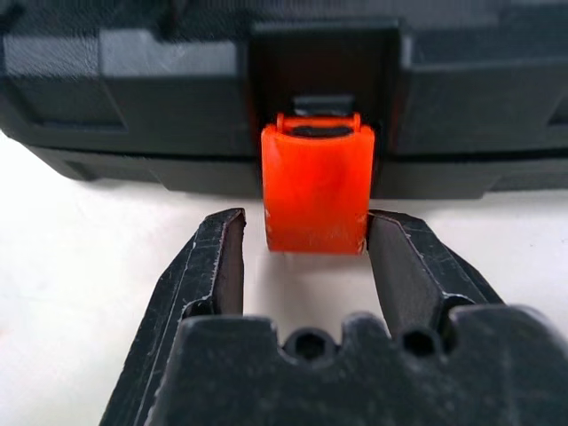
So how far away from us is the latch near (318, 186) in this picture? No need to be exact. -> 92 mm
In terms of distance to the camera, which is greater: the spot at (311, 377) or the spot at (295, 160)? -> the spot at (295, 160)
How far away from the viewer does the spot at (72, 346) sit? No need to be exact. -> 114 mm
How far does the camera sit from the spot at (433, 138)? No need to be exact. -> 89 mm
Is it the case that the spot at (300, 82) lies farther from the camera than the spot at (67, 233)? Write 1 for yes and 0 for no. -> 0
